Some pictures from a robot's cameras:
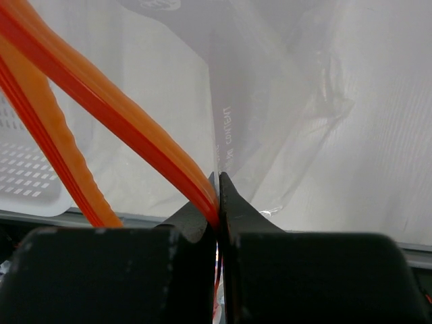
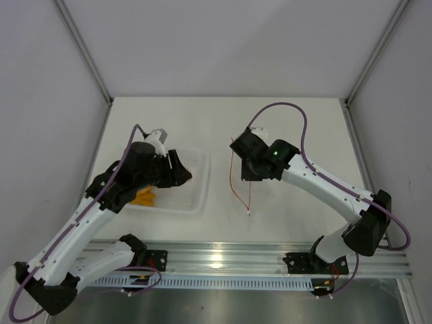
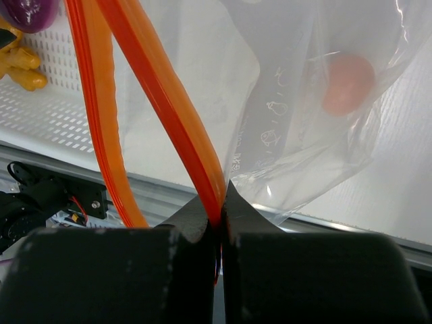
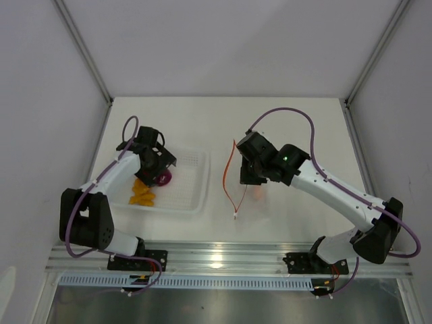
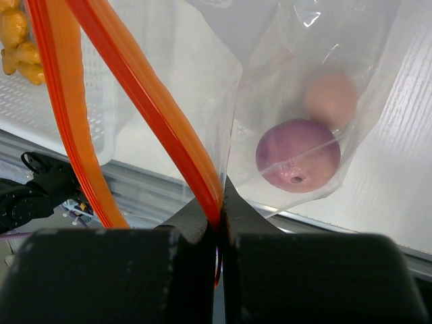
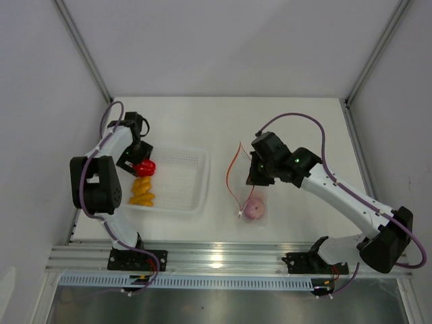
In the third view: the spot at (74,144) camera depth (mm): 314
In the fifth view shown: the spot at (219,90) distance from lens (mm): 332
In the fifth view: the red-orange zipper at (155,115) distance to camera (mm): 78
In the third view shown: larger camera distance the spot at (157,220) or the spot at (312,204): spot at (157,220)
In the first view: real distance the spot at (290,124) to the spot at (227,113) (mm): 77
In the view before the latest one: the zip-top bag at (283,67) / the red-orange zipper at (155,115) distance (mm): 257
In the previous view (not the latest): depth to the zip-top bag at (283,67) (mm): 298
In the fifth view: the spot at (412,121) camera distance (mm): 257
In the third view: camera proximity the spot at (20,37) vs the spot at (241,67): spot at (241,67)
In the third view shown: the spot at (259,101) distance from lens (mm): 316
